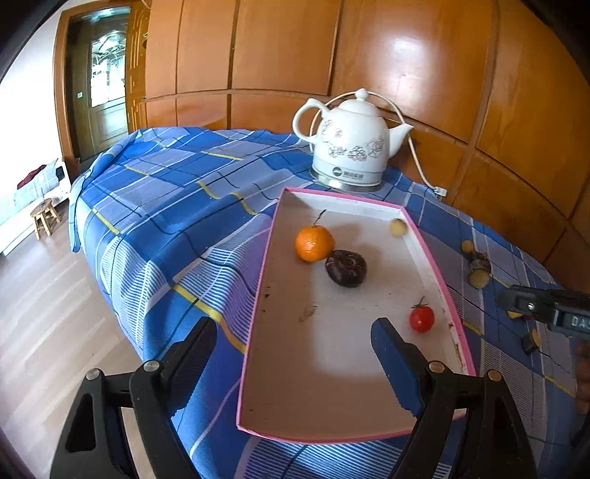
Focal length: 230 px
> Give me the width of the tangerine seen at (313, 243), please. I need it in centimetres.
The tangerine seen at (313, 243): about 4.1 cm.
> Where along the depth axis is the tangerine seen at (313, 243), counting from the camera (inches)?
Looks like 9.0 in.
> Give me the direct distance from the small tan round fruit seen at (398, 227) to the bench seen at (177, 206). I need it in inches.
My estimate is 12.7 in.
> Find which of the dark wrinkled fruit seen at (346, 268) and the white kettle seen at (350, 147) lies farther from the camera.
The farther one is the white kettle.
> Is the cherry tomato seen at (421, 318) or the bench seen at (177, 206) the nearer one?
Looks like the cherry tomato.
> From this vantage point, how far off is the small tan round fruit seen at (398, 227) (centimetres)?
Looks like 29.3 cm.
